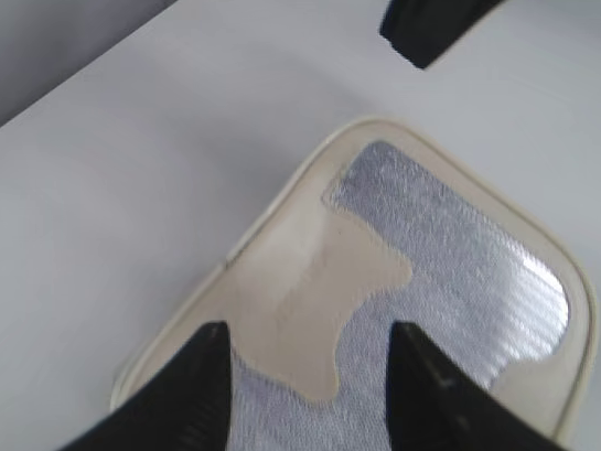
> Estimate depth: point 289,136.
~43 centimeters
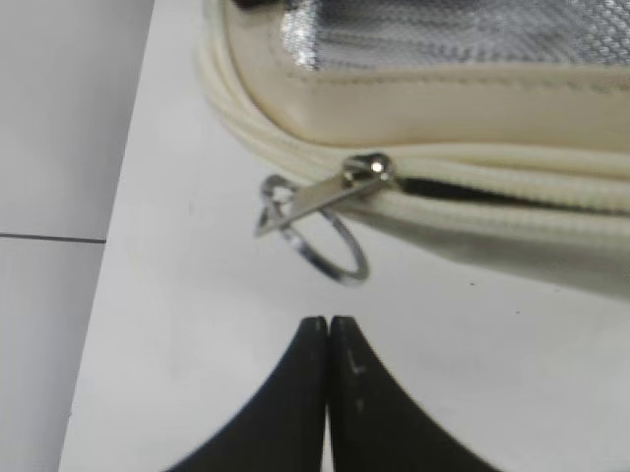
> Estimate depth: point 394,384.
~9 centimeters
